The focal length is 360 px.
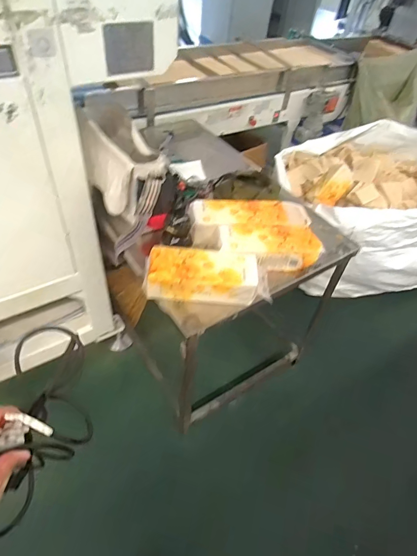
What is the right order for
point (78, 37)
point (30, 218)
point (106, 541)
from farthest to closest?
point (106, 541), point (30, 218), point (78, 37)

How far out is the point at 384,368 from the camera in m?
1.567

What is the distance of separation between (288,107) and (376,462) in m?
2.061

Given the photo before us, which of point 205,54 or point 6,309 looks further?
point 205,54

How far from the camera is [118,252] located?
1192 mm

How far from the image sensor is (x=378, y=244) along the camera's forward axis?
1950mm

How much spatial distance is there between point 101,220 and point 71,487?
1.325m

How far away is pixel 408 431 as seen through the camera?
4.585 ft

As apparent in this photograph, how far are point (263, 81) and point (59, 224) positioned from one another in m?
1.552

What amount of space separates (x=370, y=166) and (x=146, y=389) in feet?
6.340

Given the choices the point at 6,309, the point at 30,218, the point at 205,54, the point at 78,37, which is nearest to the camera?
the point at 78,37

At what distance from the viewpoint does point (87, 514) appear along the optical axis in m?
1.712

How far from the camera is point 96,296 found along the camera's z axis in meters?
1.539

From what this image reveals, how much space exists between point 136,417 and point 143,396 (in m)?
0.115

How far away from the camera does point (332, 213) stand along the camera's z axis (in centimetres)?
191.2

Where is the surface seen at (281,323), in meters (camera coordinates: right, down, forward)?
(0.443, 0.279, 2.204)

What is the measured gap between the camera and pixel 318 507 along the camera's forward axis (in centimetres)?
153.6

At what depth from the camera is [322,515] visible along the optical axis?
4.966 feet

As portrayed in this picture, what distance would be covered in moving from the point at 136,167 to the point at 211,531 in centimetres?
163.3

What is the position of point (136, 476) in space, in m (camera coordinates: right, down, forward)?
(-0.345, 0.952, 1.742)

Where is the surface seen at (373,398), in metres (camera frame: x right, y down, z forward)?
(0.700, 0.514, 1.540)

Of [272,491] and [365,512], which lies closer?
[365,512]

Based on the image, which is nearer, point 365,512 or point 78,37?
point 78,37
